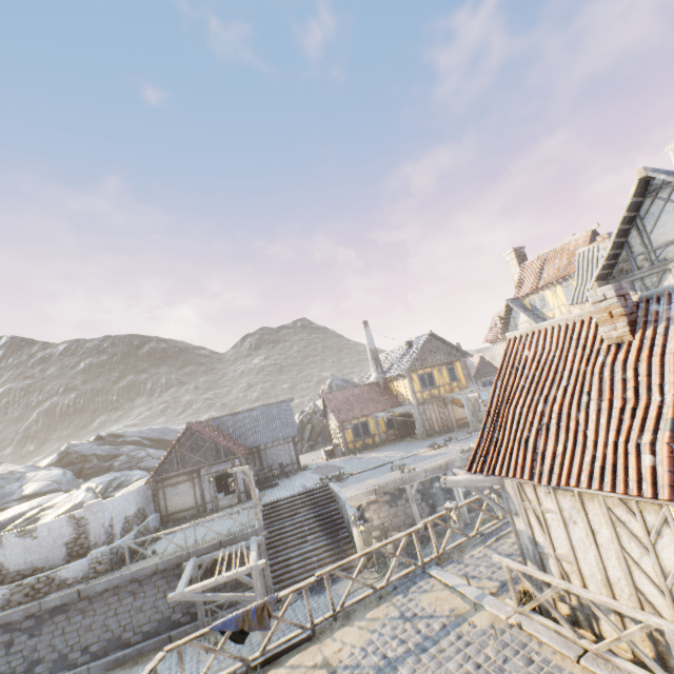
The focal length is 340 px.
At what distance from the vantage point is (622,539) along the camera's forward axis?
5.55 metres

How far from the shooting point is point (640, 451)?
548cm

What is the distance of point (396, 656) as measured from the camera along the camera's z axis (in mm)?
7027

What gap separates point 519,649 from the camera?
649cm

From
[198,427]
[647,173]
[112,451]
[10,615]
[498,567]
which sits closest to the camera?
[498,567]

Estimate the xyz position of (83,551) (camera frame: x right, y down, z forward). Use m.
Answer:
(-12.15, 10.28, 16.17)

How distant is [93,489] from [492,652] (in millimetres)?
25955

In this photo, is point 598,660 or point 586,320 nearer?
point 598,660

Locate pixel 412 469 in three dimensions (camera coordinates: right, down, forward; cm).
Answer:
(456, 801, 2042)

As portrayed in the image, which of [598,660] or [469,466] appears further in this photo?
[469,466]

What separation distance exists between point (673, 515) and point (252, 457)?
89.3 ft

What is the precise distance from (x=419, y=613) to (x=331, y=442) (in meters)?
30.9

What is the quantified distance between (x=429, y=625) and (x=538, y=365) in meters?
6.58

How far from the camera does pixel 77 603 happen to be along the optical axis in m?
14.8

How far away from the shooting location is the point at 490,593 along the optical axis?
8211 mm

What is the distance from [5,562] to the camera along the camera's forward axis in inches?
608

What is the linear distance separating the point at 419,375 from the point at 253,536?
19044 mm

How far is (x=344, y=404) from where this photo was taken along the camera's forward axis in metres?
32.1

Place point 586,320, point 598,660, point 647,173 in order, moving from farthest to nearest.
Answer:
point 647,173
point 586,320
point 598,660

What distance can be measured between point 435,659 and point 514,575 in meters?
3.24

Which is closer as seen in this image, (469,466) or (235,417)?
(469,466)

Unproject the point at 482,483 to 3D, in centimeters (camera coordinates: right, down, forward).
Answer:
(336, 338, 775)

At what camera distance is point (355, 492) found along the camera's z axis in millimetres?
18797
